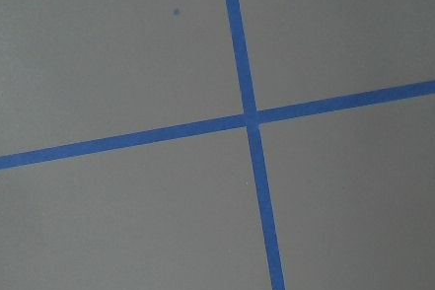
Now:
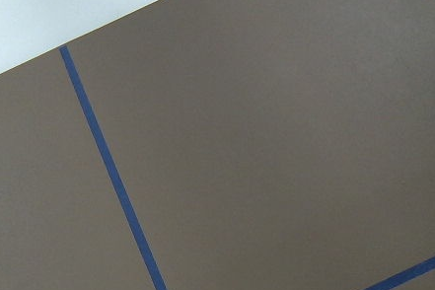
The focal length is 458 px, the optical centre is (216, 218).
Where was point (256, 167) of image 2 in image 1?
out of view
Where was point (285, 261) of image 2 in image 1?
[397, 13]
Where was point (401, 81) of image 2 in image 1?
out of view
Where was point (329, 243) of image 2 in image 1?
out of view
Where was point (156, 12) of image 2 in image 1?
out of view
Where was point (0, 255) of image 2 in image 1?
out of view
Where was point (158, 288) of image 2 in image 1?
[230, 4]
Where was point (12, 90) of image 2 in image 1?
out of view
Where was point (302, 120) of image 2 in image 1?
out of view
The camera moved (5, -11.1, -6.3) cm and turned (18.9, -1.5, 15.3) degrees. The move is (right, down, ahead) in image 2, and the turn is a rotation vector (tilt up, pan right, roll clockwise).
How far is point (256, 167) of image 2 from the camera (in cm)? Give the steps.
In image 1: out of view, so can't triangulate
Estimated depth ~ 47.4 cm
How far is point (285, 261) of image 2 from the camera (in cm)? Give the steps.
In image 1: (397, 13)
Lens distortion: small
With the camera's turn undone = (397, 13) rotated by (-18.9, 1.5, -15.3) degrees = (356, 137)
Parallax in y = 137 - 261 = -124 px
Pixels from centre = 137 - 218 = -81 px
Depth = (focal length * move down - pixels from centre * move ahead) / parallax = (458 * (-11.1) - (-81) * (-6.3)) / (-124) = (-5083.8 - 510.3) / (-124) = -5594.1 / (-124) = 45.1 cm
